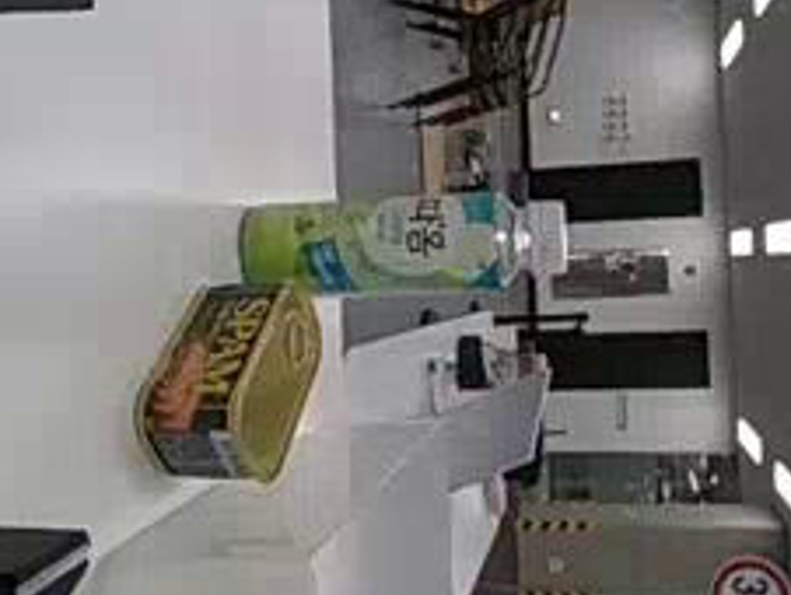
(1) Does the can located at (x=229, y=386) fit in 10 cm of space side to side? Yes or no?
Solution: yes
